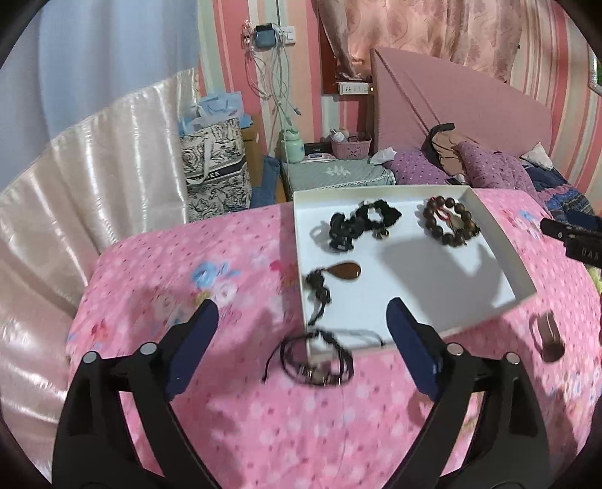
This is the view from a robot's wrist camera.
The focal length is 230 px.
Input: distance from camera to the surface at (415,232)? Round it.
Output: 0.34 metres
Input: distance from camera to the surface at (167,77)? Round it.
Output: 0.40 metres
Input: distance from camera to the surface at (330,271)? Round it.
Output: 0.29 metres
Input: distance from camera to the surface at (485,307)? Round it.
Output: 0.24 metres
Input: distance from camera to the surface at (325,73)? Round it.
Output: 0.92 metres
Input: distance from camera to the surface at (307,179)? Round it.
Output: 1.03 metres
